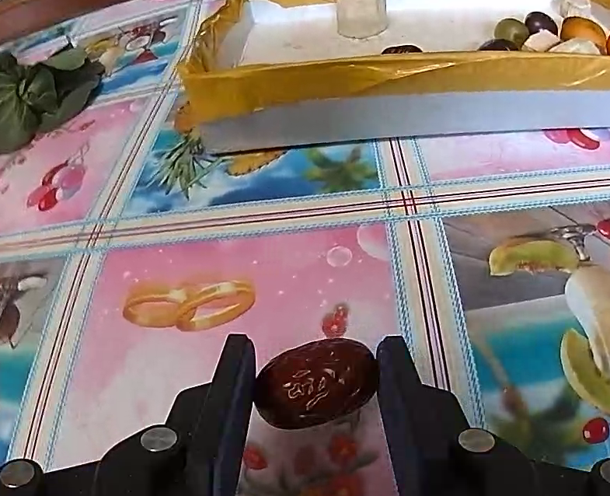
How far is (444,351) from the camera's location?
14.9 cm

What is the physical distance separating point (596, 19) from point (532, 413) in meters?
0.302

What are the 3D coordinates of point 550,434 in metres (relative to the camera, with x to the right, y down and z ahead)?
(0.073, 0.057, 0.122)

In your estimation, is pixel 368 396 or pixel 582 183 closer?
pixel 368 396

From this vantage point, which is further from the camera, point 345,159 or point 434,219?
point 345,159

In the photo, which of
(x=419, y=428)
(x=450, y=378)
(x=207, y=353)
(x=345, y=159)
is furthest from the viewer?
(x=345, y=159)

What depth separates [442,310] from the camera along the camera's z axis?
15.9 centimetres

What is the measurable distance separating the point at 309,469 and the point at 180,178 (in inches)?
6.23

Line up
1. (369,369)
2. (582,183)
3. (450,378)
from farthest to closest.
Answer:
(582,183) → (450,378) → (369,369)

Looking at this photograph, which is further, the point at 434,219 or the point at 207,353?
the point at 434,219

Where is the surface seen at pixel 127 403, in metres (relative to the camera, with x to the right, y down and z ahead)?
(-0.062, 0.055, 0.153)

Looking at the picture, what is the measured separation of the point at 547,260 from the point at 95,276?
187mm

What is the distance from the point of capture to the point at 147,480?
6.5cm

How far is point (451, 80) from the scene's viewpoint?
19.4 cm

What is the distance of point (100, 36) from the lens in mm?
405

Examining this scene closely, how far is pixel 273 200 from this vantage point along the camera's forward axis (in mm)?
210

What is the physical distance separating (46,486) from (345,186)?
0.560 feet

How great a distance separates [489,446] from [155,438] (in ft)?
0.186

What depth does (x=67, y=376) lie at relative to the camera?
162mm

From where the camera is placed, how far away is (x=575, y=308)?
148mm

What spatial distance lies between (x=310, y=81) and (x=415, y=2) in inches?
7.16

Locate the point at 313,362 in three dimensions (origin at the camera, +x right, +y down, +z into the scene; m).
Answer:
(0.002, 0.028, 0.113)

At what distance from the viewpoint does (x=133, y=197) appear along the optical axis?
22.9 cm
